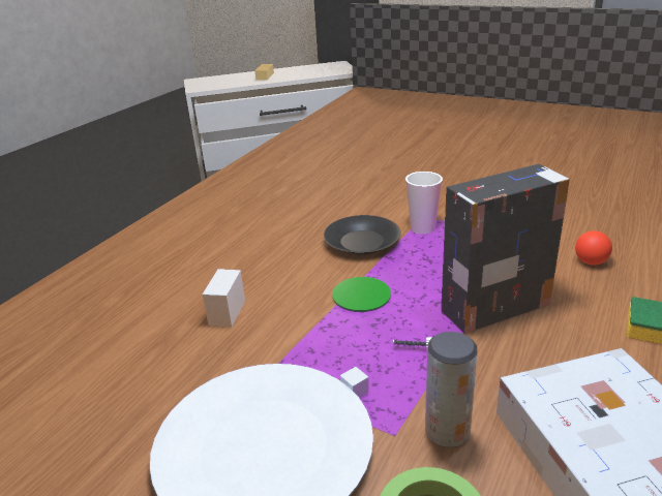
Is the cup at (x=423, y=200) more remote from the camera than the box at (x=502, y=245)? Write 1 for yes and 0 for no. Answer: 1
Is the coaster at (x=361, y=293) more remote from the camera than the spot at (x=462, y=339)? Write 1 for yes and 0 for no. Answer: 1
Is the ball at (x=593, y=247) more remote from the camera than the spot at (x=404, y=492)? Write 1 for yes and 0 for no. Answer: 1
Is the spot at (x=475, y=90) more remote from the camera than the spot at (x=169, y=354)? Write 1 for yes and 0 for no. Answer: 1
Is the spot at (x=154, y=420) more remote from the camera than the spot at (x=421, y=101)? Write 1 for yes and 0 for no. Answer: 0
